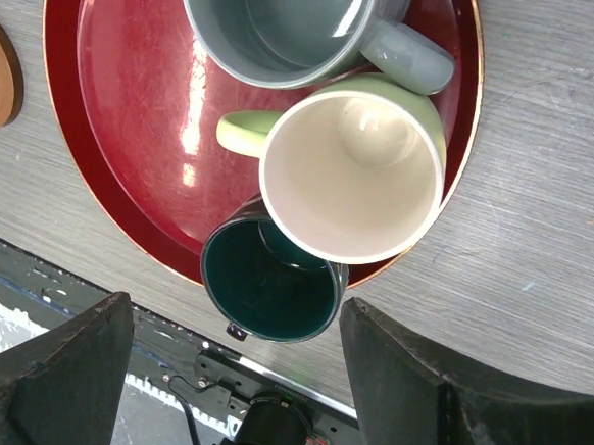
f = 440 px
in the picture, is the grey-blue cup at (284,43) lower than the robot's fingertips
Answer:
No.
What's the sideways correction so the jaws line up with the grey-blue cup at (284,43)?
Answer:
That's 2.8 cm to the right.
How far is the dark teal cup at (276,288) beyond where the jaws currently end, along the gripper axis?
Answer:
10.4 cm along the approach axis.
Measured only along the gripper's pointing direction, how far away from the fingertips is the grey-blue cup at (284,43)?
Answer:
Roughly 18.6 cm ahead of the tips.
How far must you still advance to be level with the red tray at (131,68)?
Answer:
Approx. 23.5 cm.
